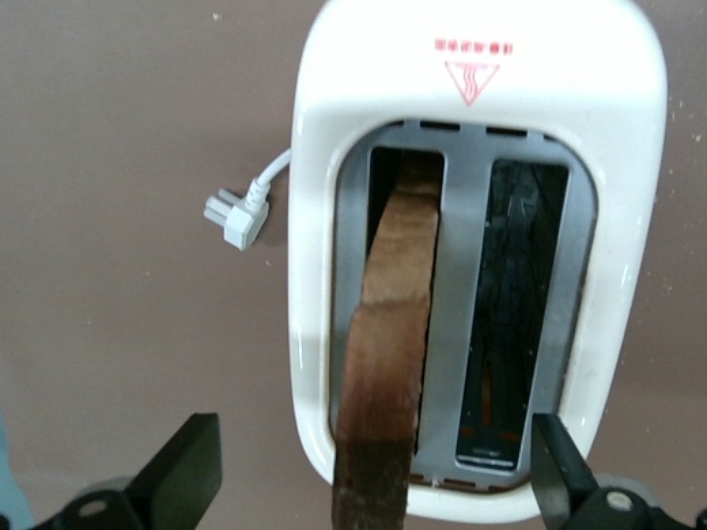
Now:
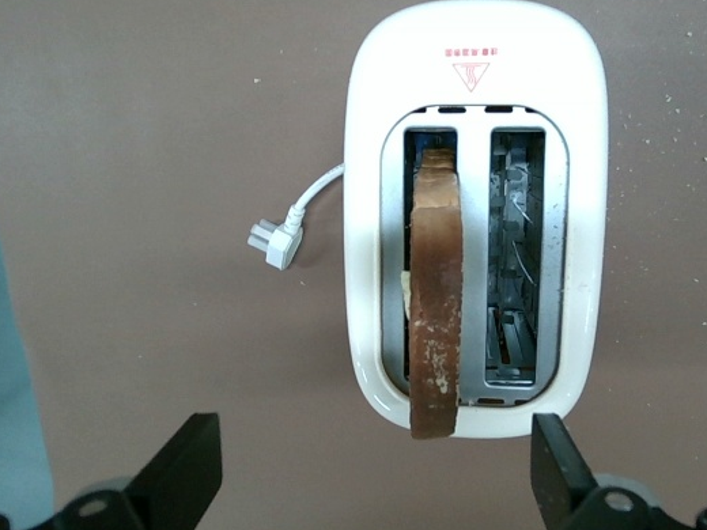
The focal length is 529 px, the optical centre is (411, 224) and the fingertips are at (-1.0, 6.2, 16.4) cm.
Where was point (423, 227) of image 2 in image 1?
[362, 353]
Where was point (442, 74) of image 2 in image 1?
[429, 75]
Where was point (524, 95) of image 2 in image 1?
[543, 116]
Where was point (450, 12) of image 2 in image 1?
out of view
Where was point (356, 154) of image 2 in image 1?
[303, 174]
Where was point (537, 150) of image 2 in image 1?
[556, 180]
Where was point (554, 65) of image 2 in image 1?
[593, 77]
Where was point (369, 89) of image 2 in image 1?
[324, 82]
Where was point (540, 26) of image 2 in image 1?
[580, 9]
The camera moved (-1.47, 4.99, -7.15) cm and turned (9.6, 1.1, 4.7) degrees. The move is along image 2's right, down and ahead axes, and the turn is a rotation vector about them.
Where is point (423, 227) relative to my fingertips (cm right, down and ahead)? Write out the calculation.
Match in image 1: (362, 353)
Lens distortion: small
With the camera's turn undone = (362, 353) rotated by (-9.6, -1.1, -4.7) degrees = (364, 456)
Shift in y = 456 - 227 = 229 px
Pixels from centre = 456 - 224 = 232 px
Depth = (focal length × move down - pixels from centre × move ahead) / shift = (529 × 4.99 - 232 × (-7.15)) / 229 = (2639.71 - (-1658.8)) / 229 = 4298.51 / 229 = 18.8 cm
Right of the camera = (x - centre x) × depth / focal length = (423 - 411) × 18.8 / 529 = 0.4 cm
Down from the camera = (y - centre y) × depth / focal length = (227 - 224) × 18.8 / 529 = 0.1 cm
From the fingertips = (right, down, depth) - fingertips = (0.4, 0.1, 18.8) - (-1.0, 6.2, 16.4) = (1.4, -6.1, 2.4) cm
Between the fingers? no
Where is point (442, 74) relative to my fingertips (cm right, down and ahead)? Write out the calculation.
Match in image 1: (429, 75)
Lens distortion: small
With the camera's turn undone = (429, 75) rotated by (-9.6, -1.1, -4.7) degrees = (410, 167)
Shift in y = 167 - 74 = 93 px
Pixels from centre = 167 - 224 = -57 px
Depth = (focal length × move down - pixels from centre × move ahead) / shift = (529 × 4.99 - (-57) × (-7.15)) / 93 = (2639.71 - 407.55) / 93 = 2232.16 / 93 = 24.0 cm
Right of the camera = (x - centre x) × depth / focal length = (442 - 411) × 24.0 / 529 = 1.4 cm
Down from the camera = (y - centre y) × depth / focal length = (74 - 224) × 24.0 / 529 = -6.8 cm
From the fingertips = (right, down, depth) - fingertips = (1.4, -6.8, 24.0) - (-1.0, 6.2, 16.4) = (2.4, -13.0, 7.6) cm
Between the fingers? no
